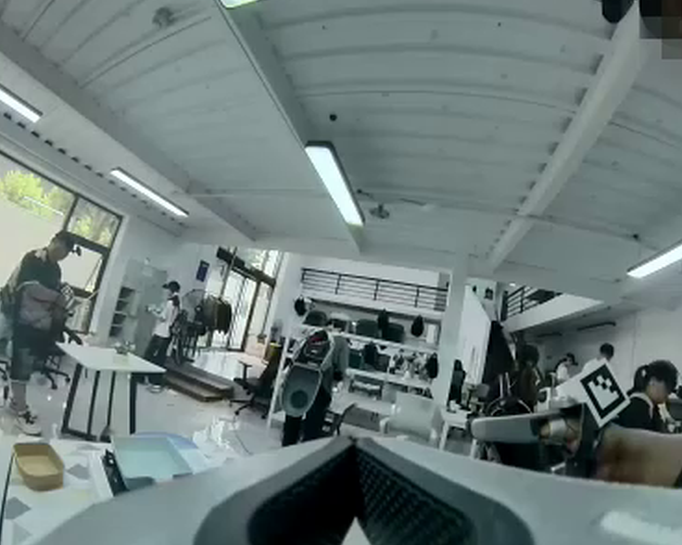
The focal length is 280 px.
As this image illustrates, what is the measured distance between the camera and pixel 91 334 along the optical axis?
3.553 metres

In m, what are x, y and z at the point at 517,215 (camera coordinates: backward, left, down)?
(-2.291, -1.601, -0.545)

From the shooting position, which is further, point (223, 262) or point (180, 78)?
point (223, 262)

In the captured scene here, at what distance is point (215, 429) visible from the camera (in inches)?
105.92

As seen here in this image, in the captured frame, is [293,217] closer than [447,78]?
No

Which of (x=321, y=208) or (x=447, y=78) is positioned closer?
(x=447, y=78)

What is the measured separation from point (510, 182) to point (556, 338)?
161.17 inches

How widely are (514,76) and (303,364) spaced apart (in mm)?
2459

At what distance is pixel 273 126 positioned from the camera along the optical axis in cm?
223.7

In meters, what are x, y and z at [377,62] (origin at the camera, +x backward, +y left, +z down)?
(-1.486, -0.205, -1.266)

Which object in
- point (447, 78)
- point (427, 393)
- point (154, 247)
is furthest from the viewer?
point (154, 247)

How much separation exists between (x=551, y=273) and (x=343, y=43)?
3751 mm

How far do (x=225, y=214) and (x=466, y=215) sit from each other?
10.682 ft

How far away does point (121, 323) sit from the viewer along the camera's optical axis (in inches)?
152.45

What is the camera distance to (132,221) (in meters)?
4.214

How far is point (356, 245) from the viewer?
12.895ft

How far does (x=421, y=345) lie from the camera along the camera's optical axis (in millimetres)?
3206

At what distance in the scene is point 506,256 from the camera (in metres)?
3.430

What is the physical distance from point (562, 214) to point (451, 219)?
116.2 cm

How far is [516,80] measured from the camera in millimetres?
1304

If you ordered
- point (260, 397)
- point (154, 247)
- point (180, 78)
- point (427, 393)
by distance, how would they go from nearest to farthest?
point (180, 78) → point (427, 393) → point (260, 397) → point (154, 247)

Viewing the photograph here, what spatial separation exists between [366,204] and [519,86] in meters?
1.870

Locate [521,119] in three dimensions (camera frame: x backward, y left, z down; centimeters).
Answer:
(-154.5, -116.2, -102.9)
